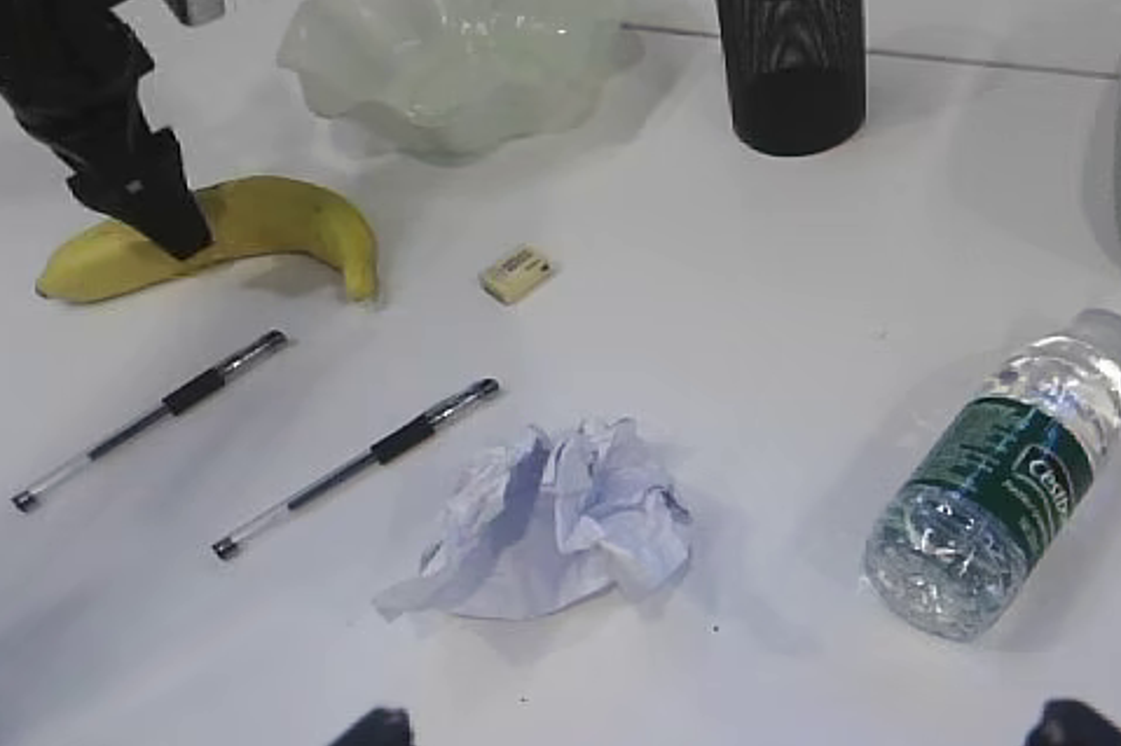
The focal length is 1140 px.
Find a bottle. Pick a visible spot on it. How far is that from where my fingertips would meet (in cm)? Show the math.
Where the fingertips would meet: pixel (714, 736), depth ≈ 12.1 cm
Bottle: pixel (984, 506), depth ≈ 42.5 cm
Ahead = object depth - fingertip depth = 42.5 - 12.1 = 30.4 cm
Right of the fingertips ≈ 9.7 cm
Down from the fingertips ≈ -2.1 cm
Distance = √(ahead² + right² + down²) = √(30.4² + 9.7² + (-2.1)²) = 32.0 cm
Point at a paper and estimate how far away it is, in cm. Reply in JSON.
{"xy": [537, 562], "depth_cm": 50.2}
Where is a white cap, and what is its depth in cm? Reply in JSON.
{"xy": [1108, 330], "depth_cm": 48.6}
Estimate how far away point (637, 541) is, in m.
0.448
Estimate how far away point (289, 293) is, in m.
0.645
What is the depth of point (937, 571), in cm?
42.6
